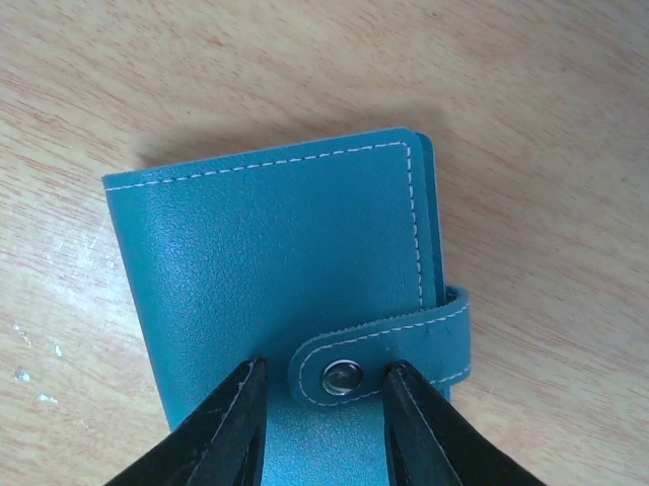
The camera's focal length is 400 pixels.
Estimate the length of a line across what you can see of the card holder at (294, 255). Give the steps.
Physical size ≈ 7.8 cm
Edges: (147, 346), (466, 292)
Apparent size = √((466 − 147)² + (346 − 292)²) = 324 px
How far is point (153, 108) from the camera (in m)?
0.098
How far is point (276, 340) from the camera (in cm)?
9.0
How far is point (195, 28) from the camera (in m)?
0.094
